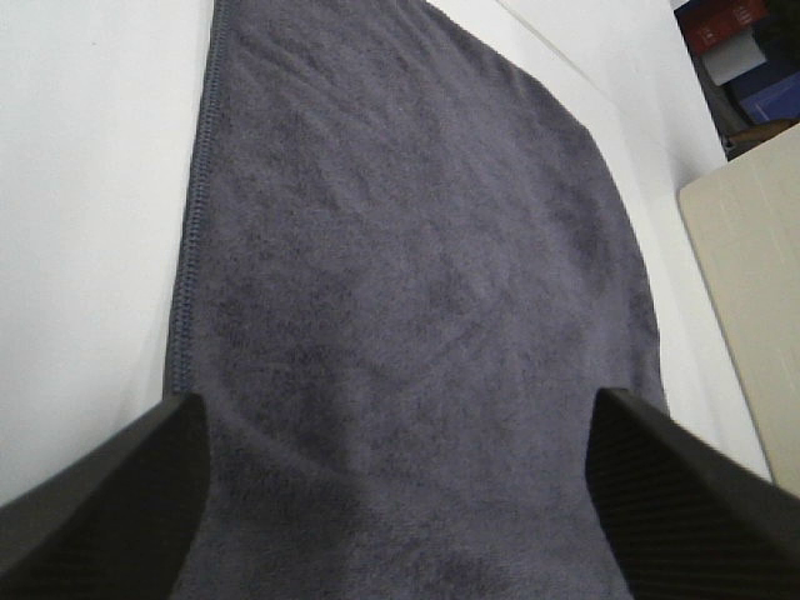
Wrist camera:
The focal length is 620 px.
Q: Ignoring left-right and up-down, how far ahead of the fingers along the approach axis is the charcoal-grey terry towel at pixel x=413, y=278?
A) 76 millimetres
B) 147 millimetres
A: B
